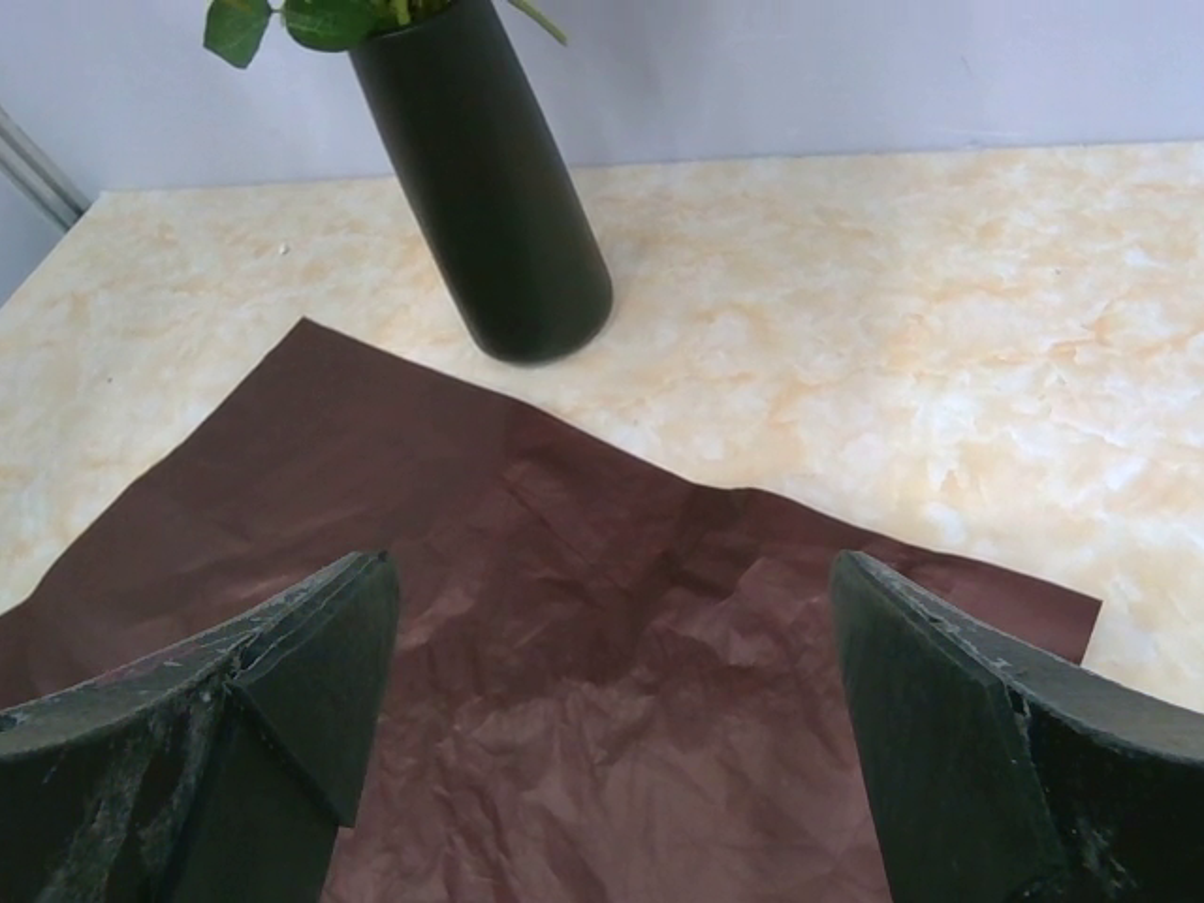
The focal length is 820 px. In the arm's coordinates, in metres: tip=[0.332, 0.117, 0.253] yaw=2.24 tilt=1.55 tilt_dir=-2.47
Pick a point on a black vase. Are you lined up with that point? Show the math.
Black vase: pixel (480, 170)
Going straight down, the gripper lands at: (755, 863)
Gap right in the image ≈ -0.097 m
Gap up in the image ≈ 0.308 m
Image right, in the arm's axes = (cos(yaw), sin(yaw)) = (cos(2.24), sin(2.24)) = (-0.620, 0.784)
Image up, in the arm's axes = (-sin(yaw), cos(yaw)) = (-0.784, -0.620)
Move = gap right * image right + gap up * image up = -0.097 * (-0.620, 0.784) + 0.308 * (-0.784, -0.620) = (-0.181, -0.267) m
Target = tip + move = (0.332, 0.117) + (-0.181, -0.267) = (0.151, -0.150) m
Length of the move = sqrt((-0.181)^2 + (-0.267)^2) = 0.323 m
Lined up (within 0.02 m)? 0.323 >= 0.02, so no
